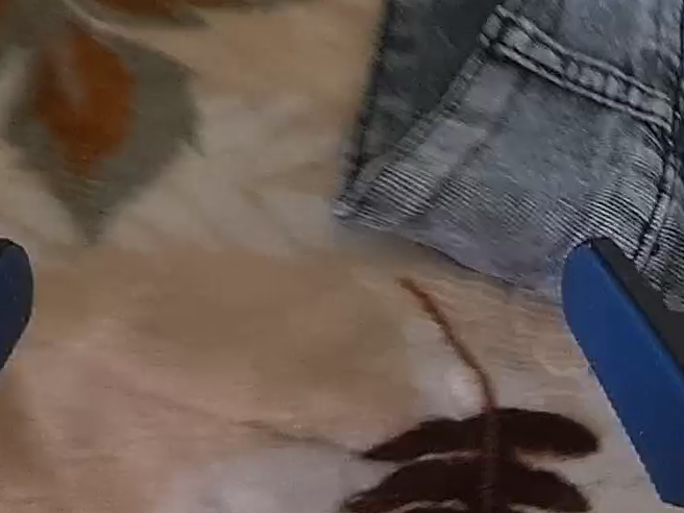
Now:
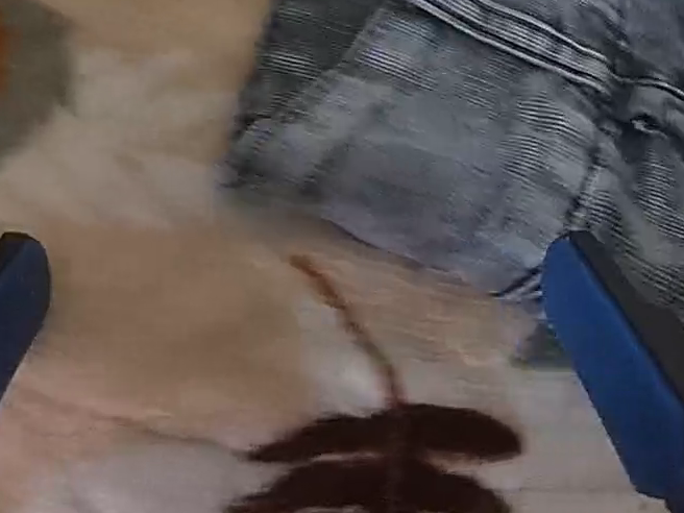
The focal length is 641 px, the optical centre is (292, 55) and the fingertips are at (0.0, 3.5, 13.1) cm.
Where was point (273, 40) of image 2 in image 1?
[378, 86]
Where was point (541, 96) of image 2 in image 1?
[615, 134]
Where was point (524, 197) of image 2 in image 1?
[602, 223]
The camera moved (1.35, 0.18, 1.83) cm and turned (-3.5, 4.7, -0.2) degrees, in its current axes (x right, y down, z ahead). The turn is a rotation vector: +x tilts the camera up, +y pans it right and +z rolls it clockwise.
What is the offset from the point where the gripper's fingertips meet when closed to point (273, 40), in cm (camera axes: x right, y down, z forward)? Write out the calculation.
In image 1: (378, 86)
Lens distortion: small
With the camera's turn undone = (378, 86) rotated by (3.5, -4.7, 0.2) degrees = (325, 47)
Parallax in x = 325 - 273 = 52 px
Pixels from centre = 325 - 292 = 33 px
Depth = (focal length * move right - pixels from centre * move ahead) / parallax = (641 * 1.35 - 33 * 1.83) / 52 = (865.35 - 60.39) / 52 = 804.96 / 52 = 15.5 cm
Right of the camera = (x - centre x) * depth / focal length = (273 - 292) * 15.5 / 641 = -0.5 cm
Down from the camera = (y - centre y) * depth / focal length = (40 - 55) * 15.5 / 641 = -0.4 cm
From the fingertips = (right, down, depth) - fingertips = (-0.5, -0.4, 15.5) - (0.0, 3.5, 13.1) = (-0.5, -3.9, 2.4) cm
Is that point where the fingertips would close? no
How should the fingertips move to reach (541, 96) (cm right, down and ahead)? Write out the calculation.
In image 1: (615, 134)
Lens distortion: too large to triangulate
Depth ≈ 14.1 cm
Right of the camera ≈ 5.8 cm
Down from the camera ≈ 0.9 cm
From the fingertips = (right, down, depth) - fingertips = (5.8, 0.9, 14.1) - (0.0, 3.5, 13.1) = (5.8, -2.6, 1.0) cm
Is that point where the fingertips would close? no
